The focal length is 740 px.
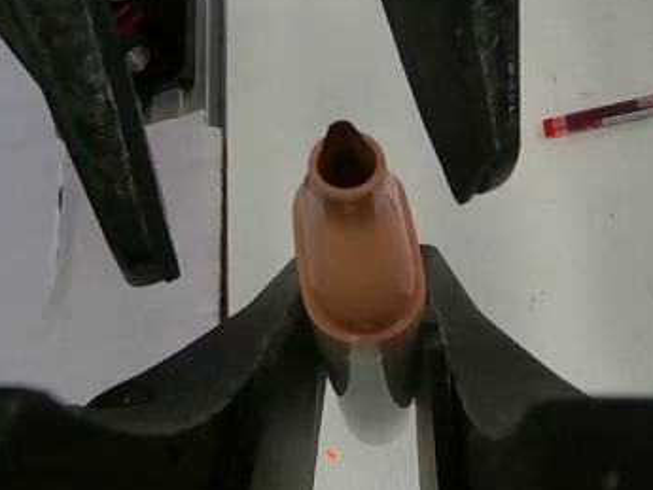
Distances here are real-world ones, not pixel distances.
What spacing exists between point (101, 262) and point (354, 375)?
37.2 cm

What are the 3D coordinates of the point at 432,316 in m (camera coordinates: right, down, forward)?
(0.015, 0.010, 0.105)

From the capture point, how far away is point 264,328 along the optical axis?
0.335ft

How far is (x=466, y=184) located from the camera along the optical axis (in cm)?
9.9

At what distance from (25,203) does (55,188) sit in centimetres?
2.3

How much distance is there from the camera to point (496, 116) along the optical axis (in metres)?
0.090

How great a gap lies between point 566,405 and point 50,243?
1.541 ft

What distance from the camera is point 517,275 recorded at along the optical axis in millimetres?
345

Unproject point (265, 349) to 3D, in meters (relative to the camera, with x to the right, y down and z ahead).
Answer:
(-0.007, 0.013, 0.094)

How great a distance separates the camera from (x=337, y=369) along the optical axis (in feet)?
0.327

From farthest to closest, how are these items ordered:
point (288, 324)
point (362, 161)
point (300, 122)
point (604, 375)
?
point (300, 122) > point (604, 375) > point (288, 324) > point (362, 161)

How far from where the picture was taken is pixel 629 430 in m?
0.033

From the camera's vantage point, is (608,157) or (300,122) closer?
(608,157)

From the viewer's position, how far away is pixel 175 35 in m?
0.478

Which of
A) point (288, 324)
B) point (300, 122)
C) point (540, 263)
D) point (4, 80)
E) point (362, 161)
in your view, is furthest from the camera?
point (4, 80)

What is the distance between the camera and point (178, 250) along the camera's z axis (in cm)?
42.7

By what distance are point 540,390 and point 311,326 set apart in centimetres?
4.1

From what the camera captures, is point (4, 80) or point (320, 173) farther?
point (4, 80)

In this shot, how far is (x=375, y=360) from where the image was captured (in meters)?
0.094

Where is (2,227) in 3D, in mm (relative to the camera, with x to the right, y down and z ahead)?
(-203, -12, 490)

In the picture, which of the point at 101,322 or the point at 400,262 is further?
the point at 101,322

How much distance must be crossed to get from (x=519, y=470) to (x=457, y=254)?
1.062ft

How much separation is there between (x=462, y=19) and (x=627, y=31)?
1.051 feet
